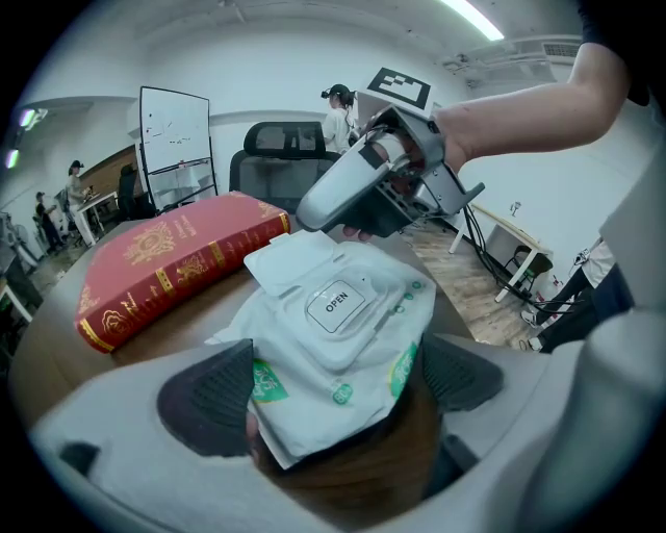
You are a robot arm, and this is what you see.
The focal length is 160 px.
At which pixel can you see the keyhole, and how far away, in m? Not in this picture.
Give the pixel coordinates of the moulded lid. (x=334, y=302)
